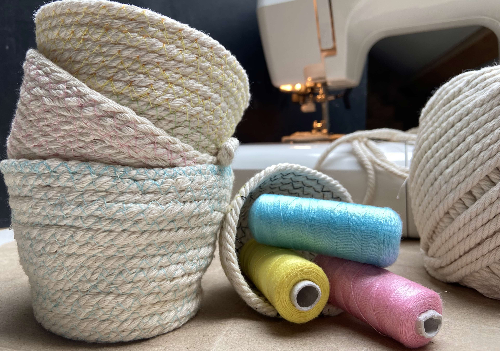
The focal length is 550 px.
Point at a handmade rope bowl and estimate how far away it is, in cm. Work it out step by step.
Position in the image: (243, 234)
Endpoints: (232, 285), (301, 166)
Span in pixels = √((301 - 232)² + (285 - 166)²) = 138 px
True span ≈ 6.7 cm
Depth = focal length × true span / span in pixels = 550 × 6.7 / 138 = 26.7 cm
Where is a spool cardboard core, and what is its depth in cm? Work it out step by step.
Position in the image: (305, 295)
Endpoints: (293, 305), (317, 285)
Span in pixels = √((317 - 293)² + (305 - 285)²) = 31 px
True span ≈ 1.3 cm
Depth = focal length × true span / span in pixels = 550 × 1.3 / 31 = 23.1 cm
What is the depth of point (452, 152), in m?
0.26
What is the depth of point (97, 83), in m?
0.22
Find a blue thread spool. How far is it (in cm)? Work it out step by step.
Position in the image: (328, 228)
Endpoints: (248, 215), (400, 239)
Span in pixels = √((400 - 248)² + (239 - 215)²) = 154 px
True span ≈ 6.7 cm
Depth = focal length × true span / span in pixels = 550 × 6.7 / 154 = 23.9 cm
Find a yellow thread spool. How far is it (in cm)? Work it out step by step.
Position in the image: (286, 280)
Endpoints: (243, 246), (322, 309)
Span in pixels = √((322 - 243)² + (309 - 246)²) = 101 px
True span ≈ 4.3 cm
Depth = focal length × true span / span in pixels = 550 × 4.3 / 101 = 23.4 cm
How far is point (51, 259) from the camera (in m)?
0.22
